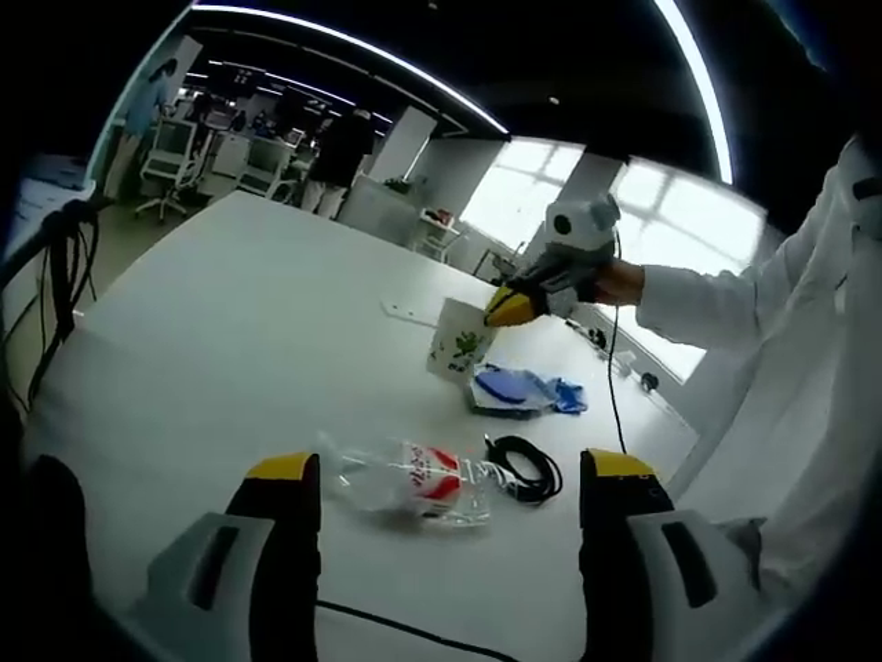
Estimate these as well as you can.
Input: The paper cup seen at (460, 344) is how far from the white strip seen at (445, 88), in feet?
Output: Roughly 15 feet in a straight line.
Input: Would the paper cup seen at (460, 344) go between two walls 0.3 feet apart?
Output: yes
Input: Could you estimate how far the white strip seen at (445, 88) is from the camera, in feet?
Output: 10 feet.
